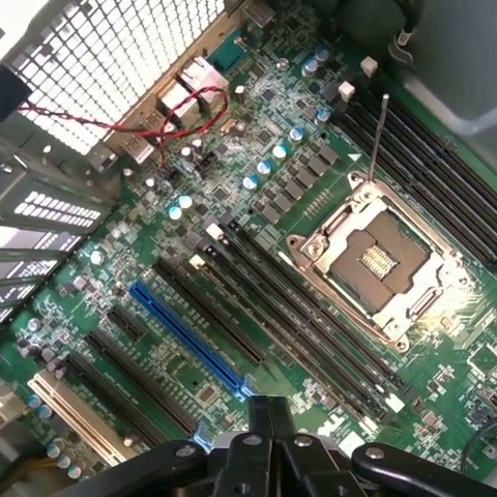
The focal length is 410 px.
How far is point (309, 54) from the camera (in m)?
0.260
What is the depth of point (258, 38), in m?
0.249
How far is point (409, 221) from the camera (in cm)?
25.3
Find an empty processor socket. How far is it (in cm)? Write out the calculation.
Position in the image: (382, 258)
Endpoints: (327, 215), (429, 308)
Apparent span = √((429 - 327)² + (308 - 215)²) = 138 px
Actual span ≈ 8.6 cm
Distance from the camera = focal length × actual span / apparent span = 410 × 8.6 / 138 = 25.6 cm
